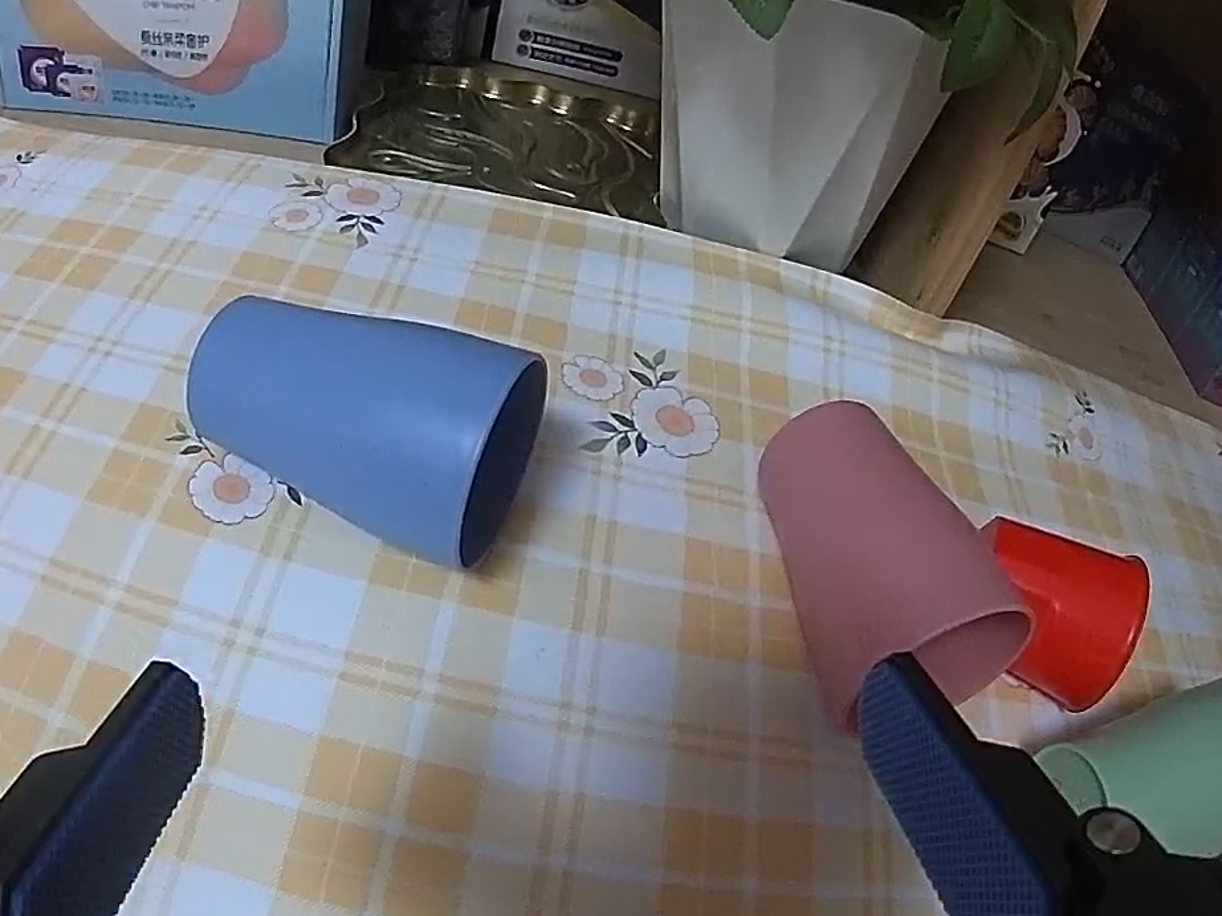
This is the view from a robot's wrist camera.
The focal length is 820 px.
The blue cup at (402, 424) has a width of 60mm.
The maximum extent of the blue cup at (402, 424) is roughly 117mm.
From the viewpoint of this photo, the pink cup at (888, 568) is 226mm away.
